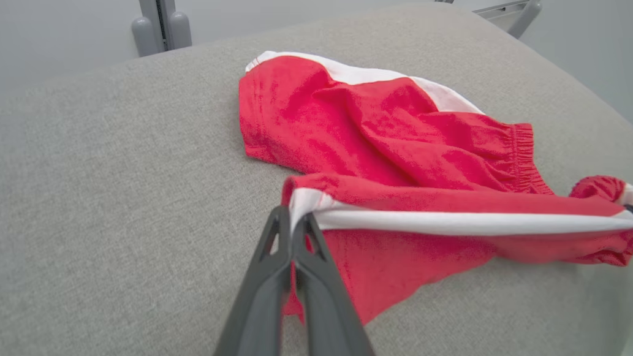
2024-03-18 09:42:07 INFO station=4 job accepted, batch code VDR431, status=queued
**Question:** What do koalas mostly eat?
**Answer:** Eucalyptus leaves

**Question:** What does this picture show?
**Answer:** A dark two-fingered gripper holds part of a red garment with white stripes that lies crumpled on a grey surface.

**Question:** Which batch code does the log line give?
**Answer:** The batch code is VDR431.

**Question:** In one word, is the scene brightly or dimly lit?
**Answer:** Brightly

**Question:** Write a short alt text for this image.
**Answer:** A robot gripper pinching red and white clothing on a grey table.

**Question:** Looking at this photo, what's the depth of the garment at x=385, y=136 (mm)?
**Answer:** 267 millimeters

